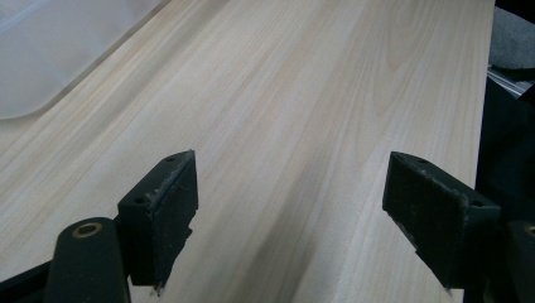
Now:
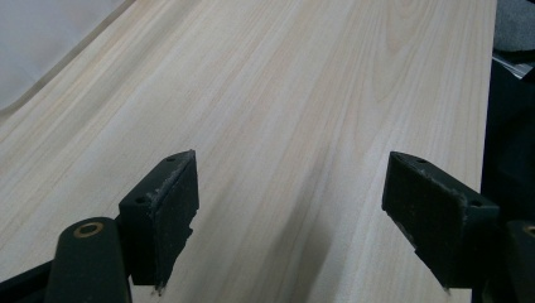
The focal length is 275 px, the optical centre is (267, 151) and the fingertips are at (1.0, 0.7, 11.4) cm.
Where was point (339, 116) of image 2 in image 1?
[341, 128]
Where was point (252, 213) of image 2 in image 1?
[258, 215]
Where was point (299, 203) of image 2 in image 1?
[302, 207]
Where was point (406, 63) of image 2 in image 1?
[405, 80]
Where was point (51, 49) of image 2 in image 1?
[78, 59]
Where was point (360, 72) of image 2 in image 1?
[361, 87]
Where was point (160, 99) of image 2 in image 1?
[175, 106]
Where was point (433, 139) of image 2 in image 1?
[429, 151]
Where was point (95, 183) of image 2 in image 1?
[113, 182]
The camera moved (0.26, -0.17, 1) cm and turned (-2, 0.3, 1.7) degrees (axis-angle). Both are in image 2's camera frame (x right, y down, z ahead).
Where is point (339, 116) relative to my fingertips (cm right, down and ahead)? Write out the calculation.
In image 1: (341, 128)
Lens distortion: small
With the camera's turn undone = (341, 128) rotated by (2, -0.3, -1.7) degrees = (339, 116)
Parallax in x = 339 − 339 = 0 px, too small to triangulate
Depth ≈ 15.4 cm
Right of the camera = (x − centre x) × depth ÷ focal length = (339 − 267) × 15.4 ÷ 275 = 4.0 cm
Down from the camera = (y − centre y) × depth ÷ focal length = (116 − 151) × 15.4 ÷ 275 = -2.0 cm
From the fingertips = (right, down, depth) − fingertips = (4.0, -2.0, 15.4) − (1.0, 0.7, 11.4) = (3.0, -2.7, 4.0) cm
Between the fingers? no
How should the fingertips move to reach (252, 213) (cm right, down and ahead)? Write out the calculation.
In image 1: (258, 215)
Lens distortion: small
With the camera's turn undone = (258, 215) rotated by (2, -0.3, -1.7) degrees = (258, 205)
Parallax in y = 205 − 213 = -8 px, too small to triangulate
Depth ≈ 12.6 cm
Right of the camera = (x − centre x) × depth ÷ focal length = (252 − 267) × 12.6 ÷ 275 = -0.7 cm
Down from the camera = (y − centre y) × depth ÷ focal length = (213 − 151) × 12.6 ÷ 275 = 2.8 cm
From the fingertips = (right, down, depth) − fingertips = (-0.7, 2.8, 12.6) − (1.0, 0.7, 11.4) = (-1.7, 2.1, 1.2) cm
Between the fingers? no
